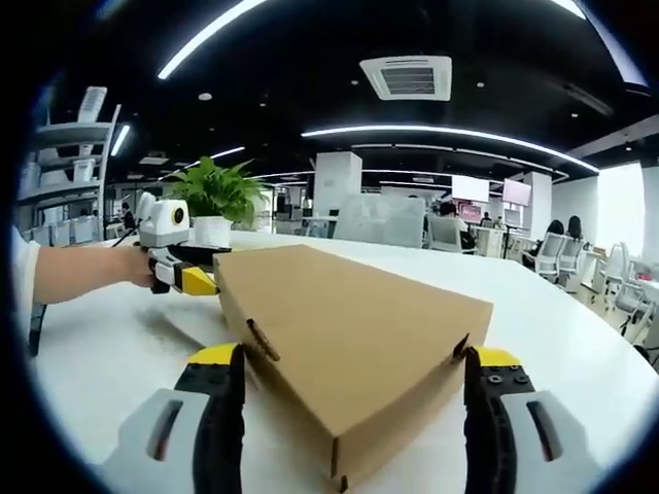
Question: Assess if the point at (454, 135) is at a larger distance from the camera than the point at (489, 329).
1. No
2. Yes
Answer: 2. Yes

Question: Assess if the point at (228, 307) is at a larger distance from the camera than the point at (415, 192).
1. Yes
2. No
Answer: 2. No

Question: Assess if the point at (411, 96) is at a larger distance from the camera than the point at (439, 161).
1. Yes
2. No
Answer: 2. No

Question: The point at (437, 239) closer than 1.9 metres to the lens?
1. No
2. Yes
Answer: 1. No

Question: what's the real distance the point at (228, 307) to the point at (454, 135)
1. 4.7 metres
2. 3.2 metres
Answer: 1. 4.7 metres

